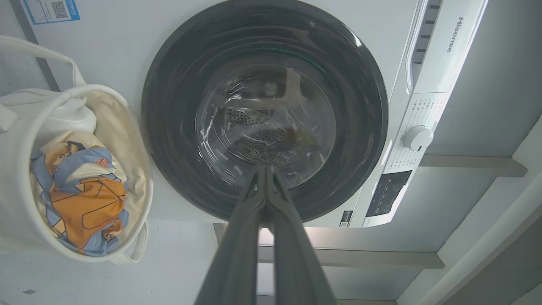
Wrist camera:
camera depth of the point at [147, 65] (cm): 38.6
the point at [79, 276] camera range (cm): 52.4
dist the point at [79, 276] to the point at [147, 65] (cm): 57.9
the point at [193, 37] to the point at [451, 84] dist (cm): 46.5
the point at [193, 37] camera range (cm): 32.7
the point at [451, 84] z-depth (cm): 37.5
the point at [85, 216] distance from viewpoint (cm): 29.1
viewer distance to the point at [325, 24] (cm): 30.3
